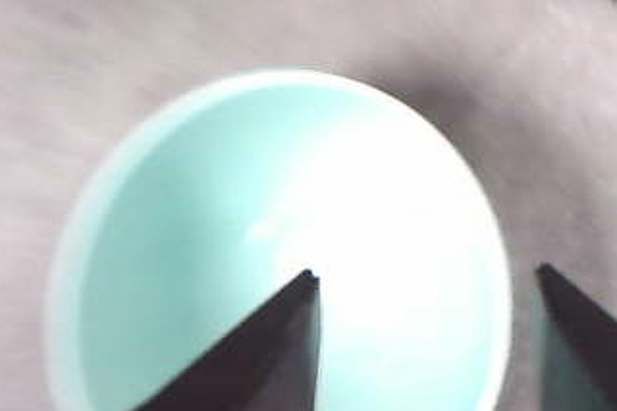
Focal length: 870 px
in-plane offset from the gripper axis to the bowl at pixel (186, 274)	7.0 centimetres left, 7.2 centimetres down
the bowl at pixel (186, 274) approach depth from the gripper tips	11.5 centimetres
